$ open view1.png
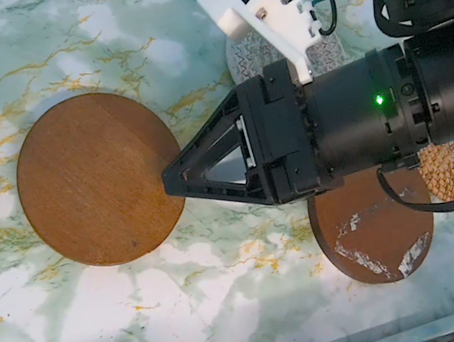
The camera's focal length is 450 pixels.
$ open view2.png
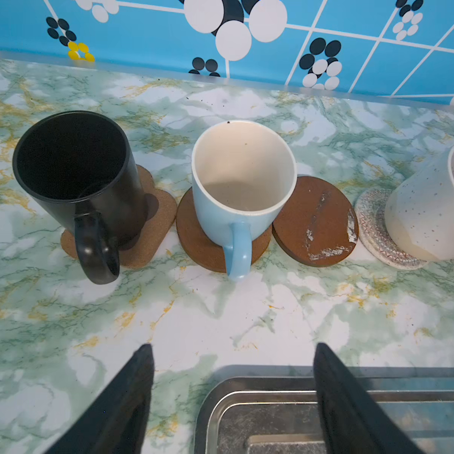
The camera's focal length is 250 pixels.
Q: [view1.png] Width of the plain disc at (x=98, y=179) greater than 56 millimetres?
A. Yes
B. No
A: A
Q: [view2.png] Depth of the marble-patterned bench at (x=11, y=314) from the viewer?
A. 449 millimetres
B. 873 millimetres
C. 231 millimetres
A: C
